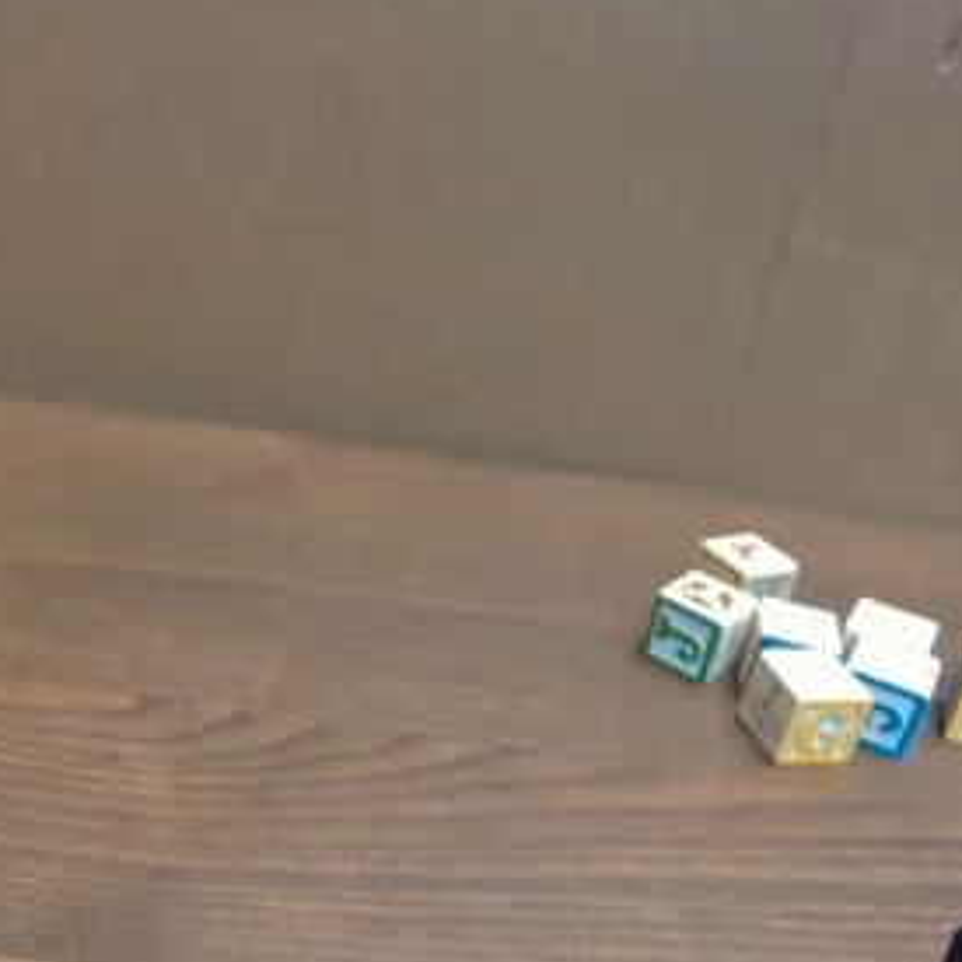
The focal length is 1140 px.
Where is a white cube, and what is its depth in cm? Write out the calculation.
Location: (753, 564)
Edge pixels: (709, 542), (793, 584)
Size in pixels = √((793 − 709)² + (584 − 542)²) = 94 px
True size ≈ 3.8 cm
Depth = focal length × true size ÷ size in pixels = 1140 × 3.8 ÷ 94 = 46.1 cm
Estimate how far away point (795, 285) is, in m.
0.564
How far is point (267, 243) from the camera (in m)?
0.592
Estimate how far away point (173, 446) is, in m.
0.599
